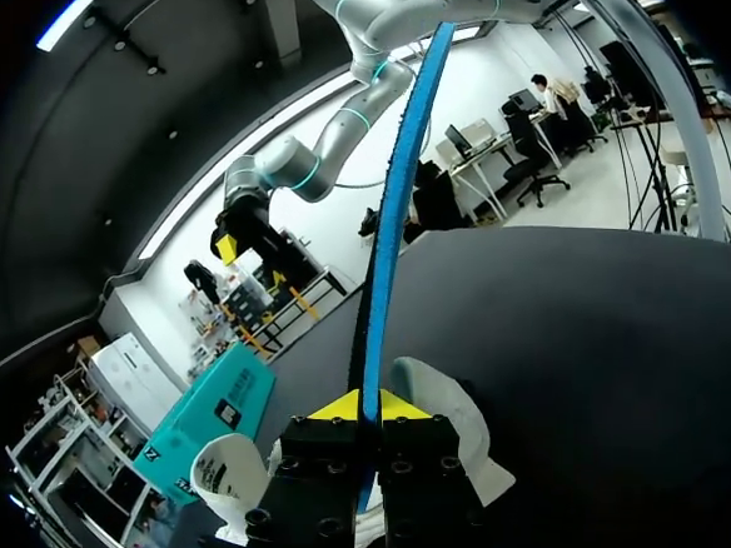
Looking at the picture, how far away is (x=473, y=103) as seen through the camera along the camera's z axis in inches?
118.81

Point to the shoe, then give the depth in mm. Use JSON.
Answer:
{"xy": [454, 402], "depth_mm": 119}

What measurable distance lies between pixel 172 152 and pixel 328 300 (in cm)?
282.0

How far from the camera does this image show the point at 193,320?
10.044ft

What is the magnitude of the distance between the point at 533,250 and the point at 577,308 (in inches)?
6.74

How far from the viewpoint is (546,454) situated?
0.390ft

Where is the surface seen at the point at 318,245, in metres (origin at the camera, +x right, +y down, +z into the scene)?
(-0.556, -0.336, 3.098)

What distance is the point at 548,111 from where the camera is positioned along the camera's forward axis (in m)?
2.505

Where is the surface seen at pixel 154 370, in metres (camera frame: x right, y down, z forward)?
(-2.610, 1.133, 2.316)

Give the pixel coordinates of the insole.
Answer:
(397, 234)

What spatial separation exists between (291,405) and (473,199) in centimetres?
338.5

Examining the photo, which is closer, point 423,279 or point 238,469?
point 238,469

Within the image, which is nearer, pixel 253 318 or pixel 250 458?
pixel 250 458

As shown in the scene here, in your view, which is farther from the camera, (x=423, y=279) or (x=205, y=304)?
(x=205, y=304)

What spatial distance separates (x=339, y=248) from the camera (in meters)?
3.124

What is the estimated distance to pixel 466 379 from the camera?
0.248 meters

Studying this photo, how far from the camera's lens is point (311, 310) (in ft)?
8.373

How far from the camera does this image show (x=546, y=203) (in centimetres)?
219.5

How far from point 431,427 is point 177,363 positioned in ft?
12.475
